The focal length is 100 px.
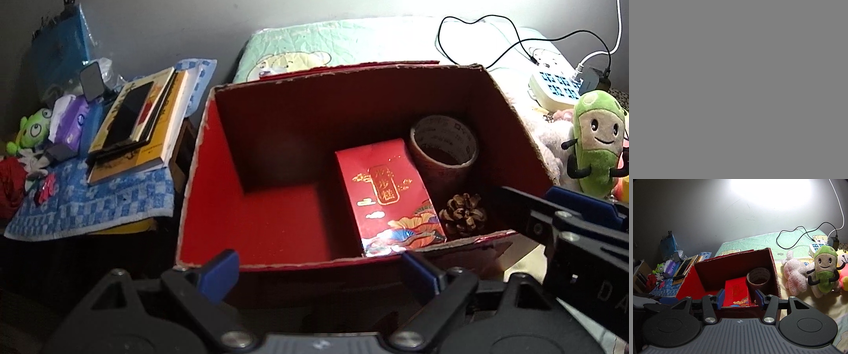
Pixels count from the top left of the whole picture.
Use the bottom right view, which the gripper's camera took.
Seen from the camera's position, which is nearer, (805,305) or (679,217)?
(805,305)

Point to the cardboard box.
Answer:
(777,281)

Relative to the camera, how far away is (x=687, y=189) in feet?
1.47

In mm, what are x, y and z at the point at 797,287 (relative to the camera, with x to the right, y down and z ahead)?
(159, 58, 243)

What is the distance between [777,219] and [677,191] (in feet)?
2.40

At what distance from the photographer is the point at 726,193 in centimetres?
47.0

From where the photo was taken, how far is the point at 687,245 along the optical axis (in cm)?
74.8

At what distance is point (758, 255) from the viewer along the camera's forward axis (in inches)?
11.59

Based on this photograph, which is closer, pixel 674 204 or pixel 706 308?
pixel 706 308

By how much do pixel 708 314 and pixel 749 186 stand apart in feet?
2.00

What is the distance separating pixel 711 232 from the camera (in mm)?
655

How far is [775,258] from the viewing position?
0.42 meters

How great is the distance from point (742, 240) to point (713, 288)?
0.40 meters

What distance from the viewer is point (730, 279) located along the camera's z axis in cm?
33.8

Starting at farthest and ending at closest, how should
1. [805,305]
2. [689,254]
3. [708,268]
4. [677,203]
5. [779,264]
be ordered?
[689,254] > [677,203] > [779,264] > [708,268] > [805,305]

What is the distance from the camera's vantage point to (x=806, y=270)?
24.1 cm

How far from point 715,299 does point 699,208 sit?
0.66 m

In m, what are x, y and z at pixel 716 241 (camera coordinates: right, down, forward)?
(-0.172, -0.183, 0.695)
